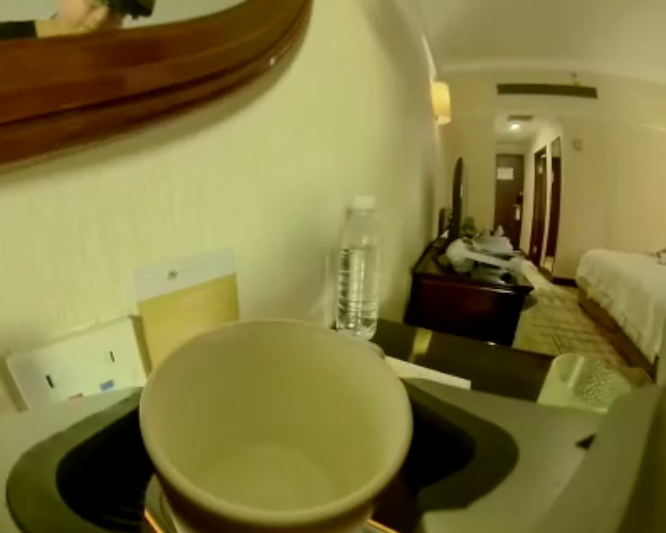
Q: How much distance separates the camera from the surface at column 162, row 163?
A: 5.9 inches.
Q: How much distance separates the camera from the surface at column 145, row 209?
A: 5.7 inches.
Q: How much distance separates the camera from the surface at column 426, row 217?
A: 58.8 inches.
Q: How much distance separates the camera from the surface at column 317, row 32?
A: 12.2 inches.
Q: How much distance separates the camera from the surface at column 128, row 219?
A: 5.3 inches.
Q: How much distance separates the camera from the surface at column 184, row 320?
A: 7.3 inches.
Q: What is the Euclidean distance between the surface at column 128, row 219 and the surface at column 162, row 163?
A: roughly 2.0 inches
